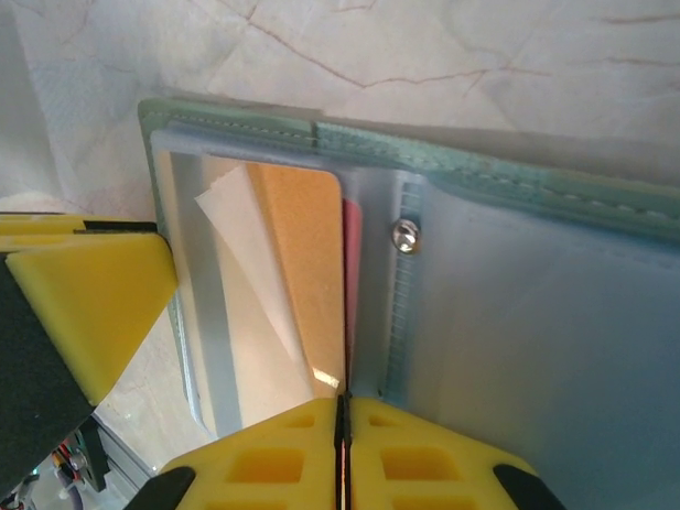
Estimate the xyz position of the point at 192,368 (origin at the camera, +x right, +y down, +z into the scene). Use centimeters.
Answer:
(-4.6, 3.6, 13.5)

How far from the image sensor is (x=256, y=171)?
86 millimetres

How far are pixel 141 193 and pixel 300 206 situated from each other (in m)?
0.08

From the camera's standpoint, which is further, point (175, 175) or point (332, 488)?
point (175, 175)

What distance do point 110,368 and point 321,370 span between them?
1.81 inches

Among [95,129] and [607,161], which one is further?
[95,129]

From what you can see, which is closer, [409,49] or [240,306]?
[409,49]

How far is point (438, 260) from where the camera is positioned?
0.237 feet

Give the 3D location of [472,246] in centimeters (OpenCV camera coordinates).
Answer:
(2.1, -0.1, 6.8)

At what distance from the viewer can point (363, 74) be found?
0.07 m

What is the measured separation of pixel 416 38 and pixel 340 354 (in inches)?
2.36

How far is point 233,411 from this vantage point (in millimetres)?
127

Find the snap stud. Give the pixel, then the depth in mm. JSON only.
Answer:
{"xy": [405, 237], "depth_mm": 74}

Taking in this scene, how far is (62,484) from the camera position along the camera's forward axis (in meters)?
0.35

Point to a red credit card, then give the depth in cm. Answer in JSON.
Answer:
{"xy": [353, 278], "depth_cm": 8.3}

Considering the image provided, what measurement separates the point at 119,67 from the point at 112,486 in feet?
1.01

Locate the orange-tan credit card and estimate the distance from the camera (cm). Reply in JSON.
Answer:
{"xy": [303, 256], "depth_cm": 8.6}

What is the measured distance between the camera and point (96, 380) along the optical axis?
3.54 inches

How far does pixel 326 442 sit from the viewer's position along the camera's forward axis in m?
0.07

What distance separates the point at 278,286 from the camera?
9.4 centimetres
